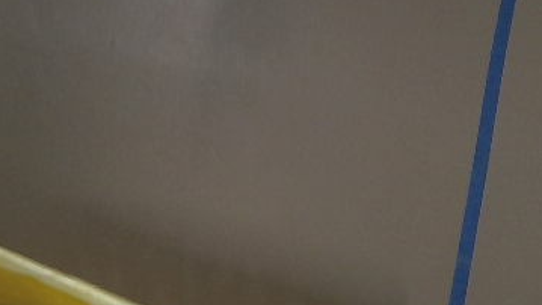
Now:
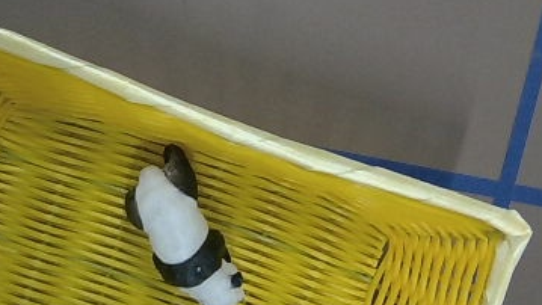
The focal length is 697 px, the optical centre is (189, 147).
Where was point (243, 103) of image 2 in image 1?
[199, 301]
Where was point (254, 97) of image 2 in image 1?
[208, 296]
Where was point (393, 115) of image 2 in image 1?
out of view
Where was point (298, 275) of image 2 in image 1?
out of view
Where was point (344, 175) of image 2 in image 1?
out of view
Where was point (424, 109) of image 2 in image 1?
out of view
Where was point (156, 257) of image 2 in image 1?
out of view
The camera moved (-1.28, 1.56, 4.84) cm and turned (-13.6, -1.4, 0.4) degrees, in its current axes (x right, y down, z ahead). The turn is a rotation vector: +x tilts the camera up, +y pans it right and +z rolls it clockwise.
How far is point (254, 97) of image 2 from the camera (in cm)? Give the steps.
Match in image 1: (208, 296)
Lens distortion: small
Corrected for the turn = (208, 296) rotated by (13.6, 1.4, -0.4) degrees = (225, 128)
Shift in y = 128 - 97 = 31 px
Pixels from centre = 128 - 147 = -19 px
Depth = (focal length * move down - pixels from centre * move ahead) / shift = (697 * 1.56 - (-19) * 4.84) / 31 = (1087.32 - (-91.96)) / 31 = 1179.28 / 31 = 38.0 cm
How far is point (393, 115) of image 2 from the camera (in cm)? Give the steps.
Match in image 1: out of view, so can't triangulate
Depth by eye: about 37.9 cm
